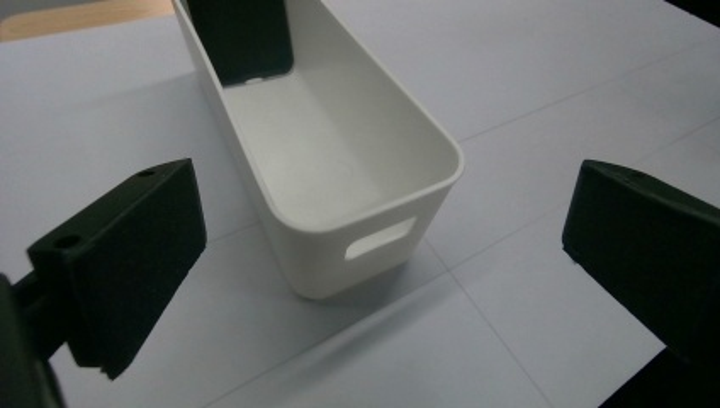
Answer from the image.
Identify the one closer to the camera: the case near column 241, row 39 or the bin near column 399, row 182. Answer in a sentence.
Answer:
Between the bin near column 399, row 182 and the case near column 241, row 39, the nearer to the camera turns out to be the bin.
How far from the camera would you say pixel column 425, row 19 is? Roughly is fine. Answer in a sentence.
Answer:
The distance from the camera to pixel column 425, row 19 is 44cm.
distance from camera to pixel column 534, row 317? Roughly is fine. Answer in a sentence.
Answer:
The distance from the camera to pixel column 534, row 317 is 24cm.
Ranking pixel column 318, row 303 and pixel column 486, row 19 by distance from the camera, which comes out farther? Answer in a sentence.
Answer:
From the camera's viewpoint, the farther of pixel column 318, row 303 and pixel column 486, row 19 is pixel column 486, row 19.
